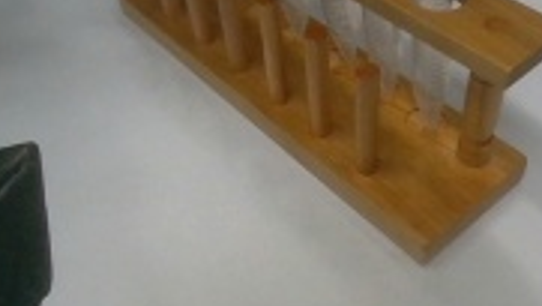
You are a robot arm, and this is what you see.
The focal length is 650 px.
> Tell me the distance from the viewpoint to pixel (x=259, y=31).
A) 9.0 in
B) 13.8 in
B
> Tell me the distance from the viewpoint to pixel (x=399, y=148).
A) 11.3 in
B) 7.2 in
A
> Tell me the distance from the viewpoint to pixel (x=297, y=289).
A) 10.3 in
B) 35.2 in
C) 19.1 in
A
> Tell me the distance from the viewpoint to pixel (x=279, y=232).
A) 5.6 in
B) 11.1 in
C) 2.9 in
B
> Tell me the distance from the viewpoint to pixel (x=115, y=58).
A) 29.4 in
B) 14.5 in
B
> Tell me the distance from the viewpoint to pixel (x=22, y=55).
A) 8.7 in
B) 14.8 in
B
